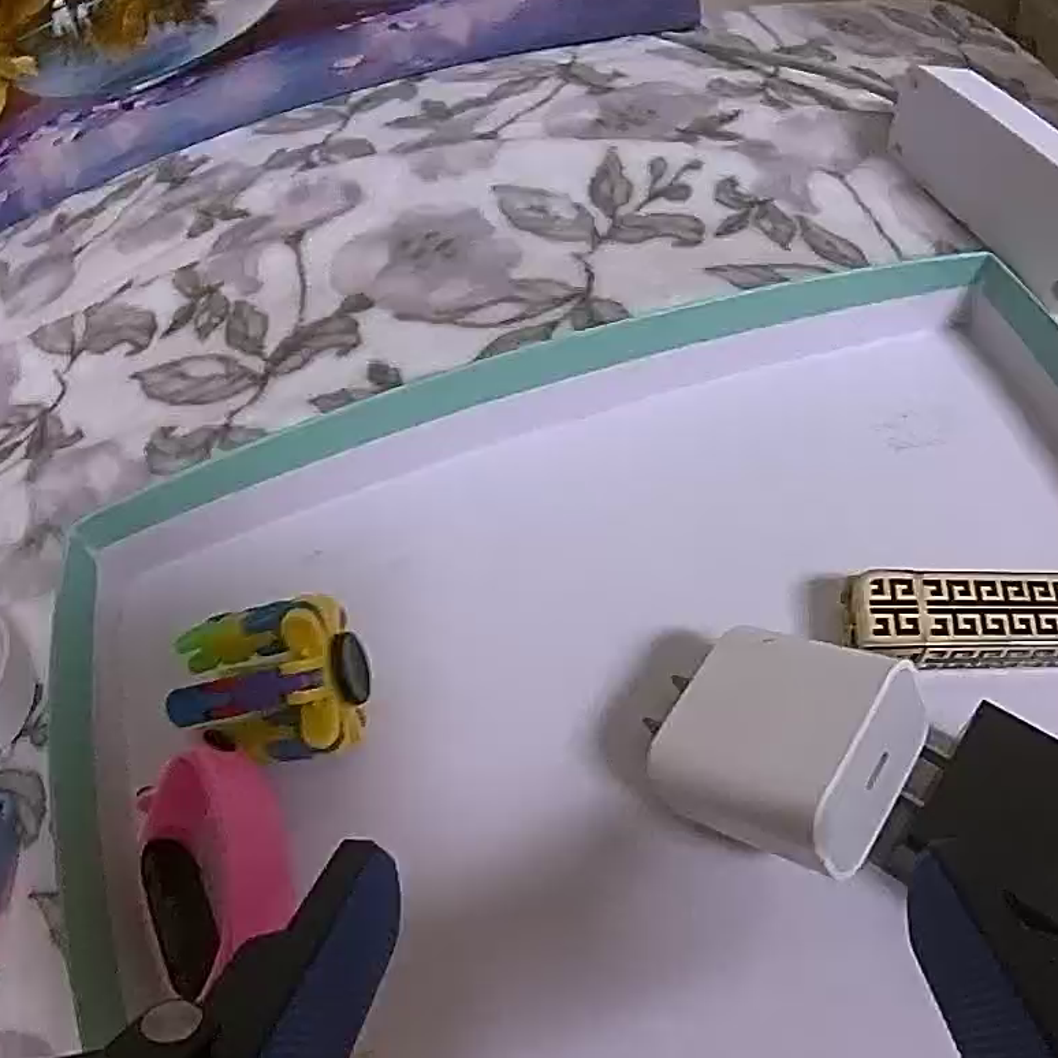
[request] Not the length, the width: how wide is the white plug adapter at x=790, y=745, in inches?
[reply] 1.9 in
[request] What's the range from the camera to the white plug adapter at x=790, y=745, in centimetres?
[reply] 15.4 cm
